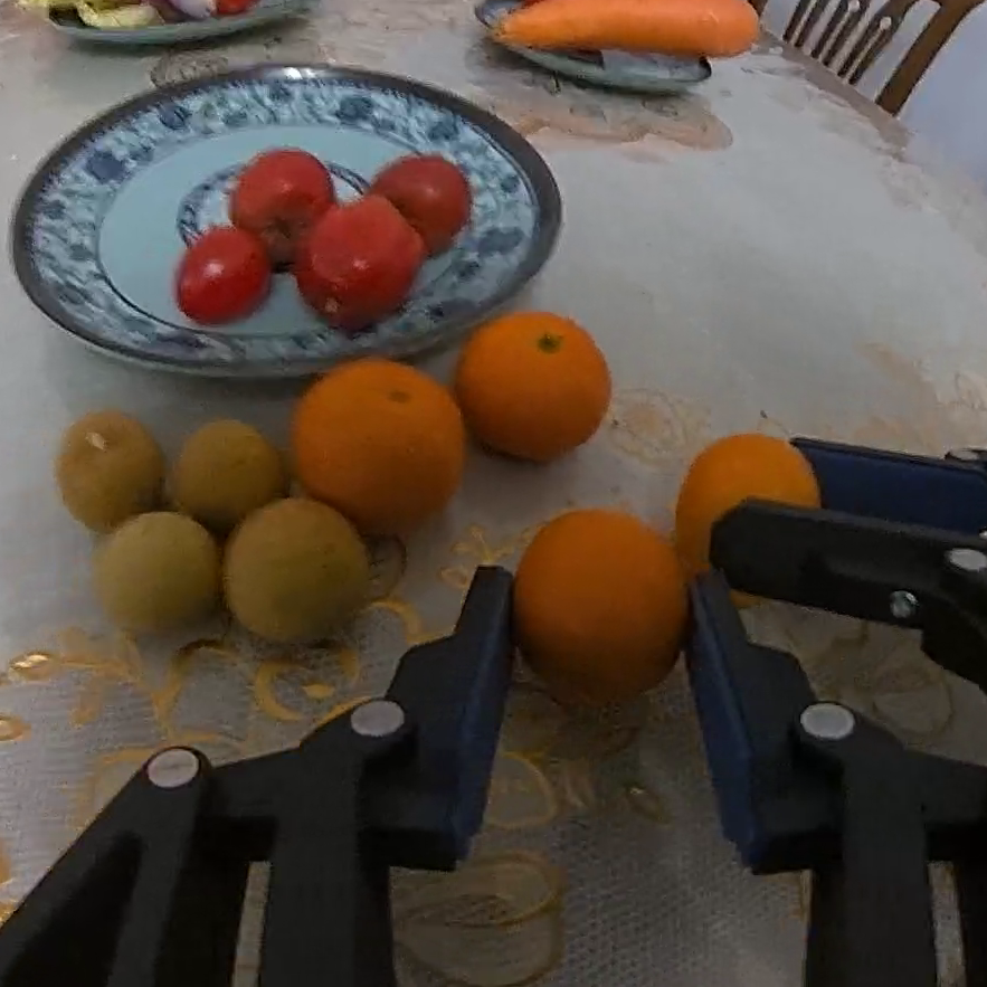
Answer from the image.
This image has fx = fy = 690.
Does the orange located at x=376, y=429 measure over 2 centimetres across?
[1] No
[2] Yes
2
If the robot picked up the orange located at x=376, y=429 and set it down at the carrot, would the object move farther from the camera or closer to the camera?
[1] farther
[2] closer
1
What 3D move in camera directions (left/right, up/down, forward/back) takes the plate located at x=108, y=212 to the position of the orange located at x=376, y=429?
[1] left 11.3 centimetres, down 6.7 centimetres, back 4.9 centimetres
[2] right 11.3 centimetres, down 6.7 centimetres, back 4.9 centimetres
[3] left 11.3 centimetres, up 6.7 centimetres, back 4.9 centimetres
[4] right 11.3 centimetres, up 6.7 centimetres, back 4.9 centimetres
2
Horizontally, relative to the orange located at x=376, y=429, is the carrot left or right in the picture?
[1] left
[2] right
2
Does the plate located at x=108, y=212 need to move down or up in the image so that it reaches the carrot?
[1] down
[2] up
2
